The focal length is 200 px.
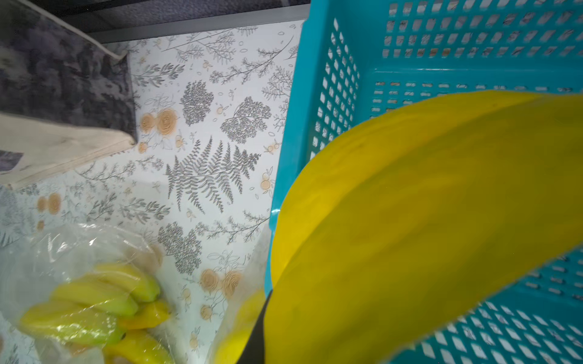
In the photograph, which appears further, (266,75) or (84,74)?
(84,74)

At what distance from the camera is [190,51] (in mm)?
308

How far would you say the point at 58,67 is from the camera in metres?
0.27

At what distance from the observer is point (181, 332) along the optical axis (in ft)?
0.92

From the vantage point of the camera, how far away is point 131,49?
0.35 meters

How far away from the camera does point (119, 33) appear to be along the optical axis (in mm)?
368

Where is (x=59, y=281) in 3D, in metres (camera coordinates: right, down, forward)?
(-0.295, 0.115, 0.255)

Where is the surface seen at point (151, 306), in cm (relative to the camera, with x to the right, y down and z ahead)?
(-18.6, 15.0, 26.6)

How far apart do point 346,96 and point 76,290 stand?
376mm

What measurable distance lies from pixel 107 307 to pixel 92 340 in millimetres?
29

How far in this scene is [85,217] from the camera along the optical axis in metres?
0.35

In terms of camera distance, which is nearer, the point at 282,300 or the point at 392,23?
the point at 282,300

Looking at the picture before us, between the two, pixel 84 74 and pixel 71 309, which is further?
pixel 84 74

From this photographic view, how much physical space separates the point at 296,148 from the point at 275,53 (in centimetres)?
18.9

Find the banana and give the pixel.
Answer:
(426, 220)

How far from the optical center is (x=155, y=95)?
1.062 ft

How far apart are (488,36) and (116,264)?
47.6cm

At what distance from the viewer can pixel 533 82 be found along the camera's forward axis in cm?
18.5

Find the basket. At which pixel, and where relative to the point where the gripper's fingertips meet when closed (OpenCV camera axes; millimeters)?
(315, 94), offset (14, -109, 47)
